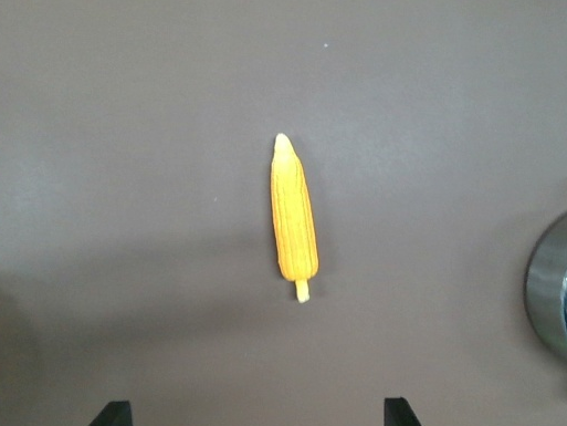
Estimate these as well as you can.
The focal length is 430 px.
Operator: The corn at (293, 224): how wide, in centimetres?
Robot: 4.9
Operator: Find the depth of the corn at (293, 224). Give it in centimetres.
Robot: 52.6
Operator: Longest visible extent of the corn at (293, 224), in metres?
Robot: 0.214
